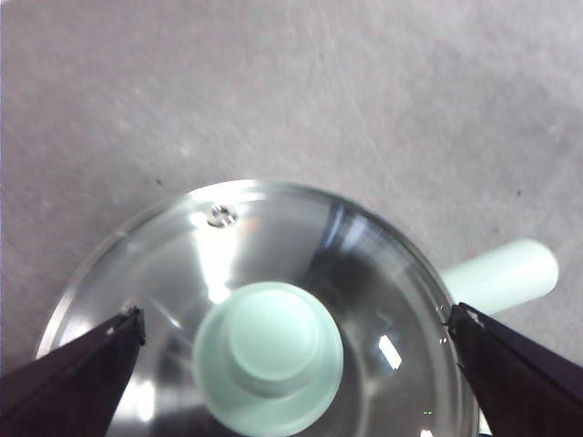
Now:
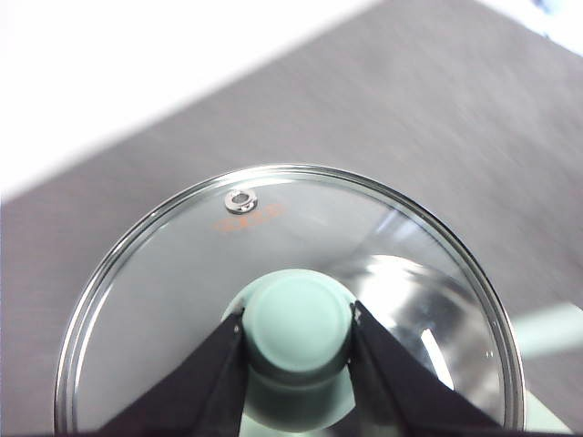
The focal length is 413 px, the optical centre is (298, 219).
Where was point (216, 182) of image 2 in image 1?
moved
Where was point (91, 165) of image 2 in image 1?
out of view
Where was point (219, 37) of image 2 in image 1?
out of view
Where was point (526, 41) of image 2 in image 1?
out of view
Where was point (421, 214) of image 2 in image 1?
moved
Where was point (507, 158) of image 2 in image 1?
[430, 70]
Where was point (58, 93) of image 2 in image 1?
out of view
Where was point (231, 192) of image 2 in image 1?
moved
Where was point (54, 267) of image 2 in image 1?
out of view
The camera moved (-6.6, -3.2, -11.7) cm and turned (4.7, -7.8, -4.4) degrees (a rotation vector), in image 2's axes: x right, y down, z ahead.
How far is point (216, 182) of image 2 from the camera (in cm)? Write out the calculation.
Same point in image 1: it moved, so can't triangulate
Depth by eye ~ 17.3 cm
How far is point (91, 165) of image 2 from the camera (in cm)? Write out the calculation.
Same point in image 1: out of view, so can't triangulate
Depth by eye ~ 54.9 cm
